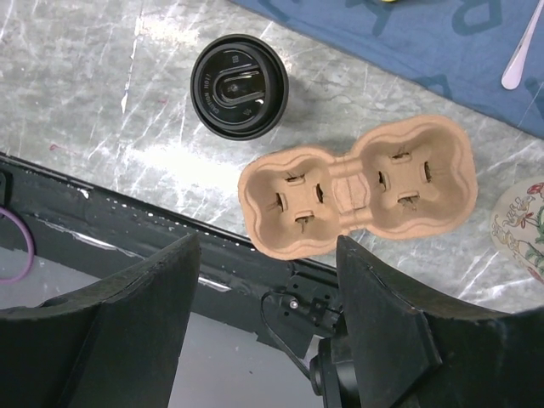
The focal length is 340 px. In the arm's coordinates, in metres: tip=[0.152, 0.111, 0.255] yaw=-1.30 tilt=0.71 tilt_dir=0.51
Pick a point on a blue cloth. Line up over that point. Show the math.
Blue cloth: pixel (450, 46)
Spot straight below the gripper: (315, 181)
Error right in the picture ≈ 0.132 m
Error up in the picture ≈ 0.138 m
Picture right, in the arm's axes = (cos(yaw), sin(yaw)) = (cos(-1.30), sin(-1.30)) = (0.267, -0.964)
Picture up, in the arm's axes = (-sin(yaw), cos(yaw)) = (0.964, 0.267)
Move = error right · picture right + error up · picture up = 0.132 · (0.267, -0.964) + 0.138 · (0.964, 0.267) = (0.168, -0.090) m
Goal = tip + move = (0.152, 0.111) + (0.168, -0.090) = (0.320, 0.021) m
Length of the move = √(0.168² + (-0.090)²) = 0.191 m
Lined up to begin with (within 0.02 m)? 0.191 ≥ 0.02, so no
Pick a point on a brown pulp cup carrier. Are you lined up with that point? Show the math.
Brown pulp cup carrier: pixel (405, 184)
Spot straight below the gripper: (315, 181)
Error right in the picture ≈ 0.091 m
Error up in the picture ≈ 0.000 m
Picture right, in the arm's axes = (cos(yaw), sin(yaw)) = (cos(-1.30), sin(-1.30)) = (0.267, -0.964)
Picture up, in the arm's axes = (-sin(yaw), cos(yaw)) = (0.964, 0.267)
Move = error right · picture right + error up · picture up = 0.091 · (0.267, -0.964) + 0.000 · (0.964, 0.267) = (0.024, -0.088) m
Goal = tip + move = (0.152, 0.111) + (0.024, -0.088) = (0.176, 0.023) m
Length of the move = √(0.024² + (-0.088)²) = 0.091 m
Lined up (within 0.02 m)? 0.091 ≥ 0.02, so no
